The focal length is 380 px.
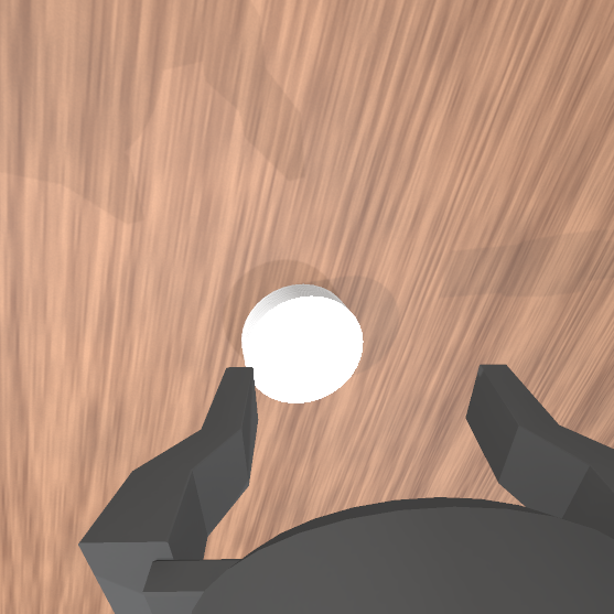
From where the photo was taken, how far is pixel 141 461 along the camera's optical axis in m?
0.21

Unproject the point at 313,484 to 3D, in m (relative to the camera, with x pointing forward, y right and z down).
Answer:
(0.247, 0.004, 0.115)

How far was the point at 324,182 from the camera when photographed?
0.570 ft

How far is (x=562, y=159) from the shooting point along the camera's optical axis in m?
0.20

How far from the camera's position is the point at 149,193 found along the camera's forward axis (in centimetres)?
15.8

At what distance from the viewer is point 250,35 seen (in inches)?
5.73

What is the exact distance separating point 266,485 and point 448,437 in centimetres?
12.6

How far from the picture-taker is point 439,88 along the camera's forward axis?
0.17m

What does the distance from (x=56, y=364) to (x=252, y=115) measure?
0.467ft

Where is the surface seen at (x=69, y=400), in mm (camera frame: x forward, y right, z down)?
(185, -115, 45)

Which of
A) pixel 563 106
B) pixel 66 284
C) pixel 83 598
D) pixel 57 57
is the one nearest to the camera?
pixel 57 57

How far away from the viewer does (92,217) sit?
0.16 m

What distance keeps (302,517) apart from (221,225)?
201 millimetres

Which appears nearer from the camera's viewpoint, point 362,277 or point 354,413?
point 362,277

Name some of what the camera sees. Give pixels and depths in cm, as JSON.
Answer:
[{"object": "cap", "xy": [301, 343], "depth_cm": 18.4}]

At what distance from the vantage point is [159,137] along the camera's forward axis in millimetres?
151

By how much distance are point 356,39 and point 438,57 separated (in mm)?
38

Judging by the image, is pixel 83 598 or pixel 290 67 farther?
pixel 83 598
